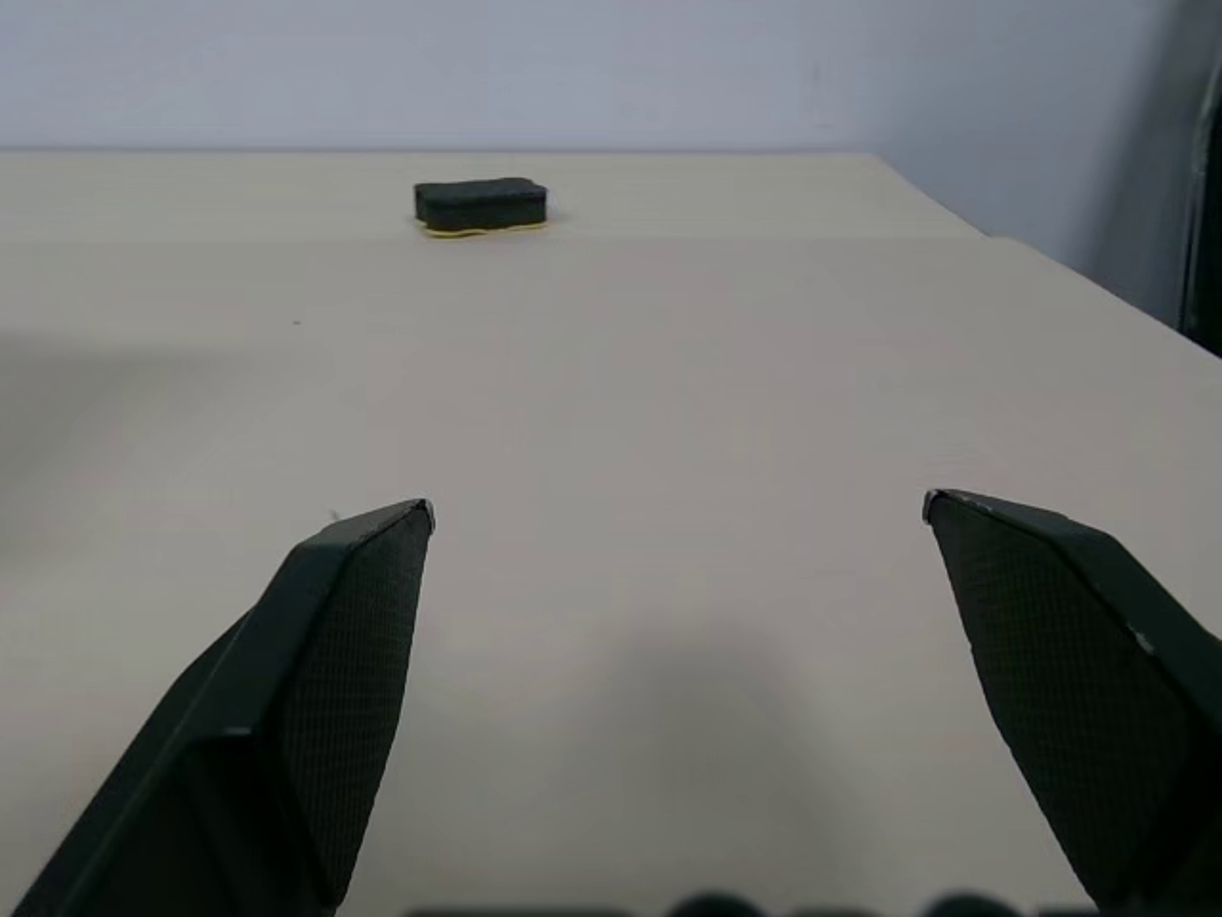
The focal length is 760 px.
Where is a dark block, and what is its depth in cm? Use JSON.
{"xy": [480, 203], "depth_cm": 40.2}
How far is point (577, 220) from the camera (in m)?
0.433
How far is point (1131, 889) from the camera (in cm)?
6.6
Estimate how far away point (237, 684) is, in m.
0.061
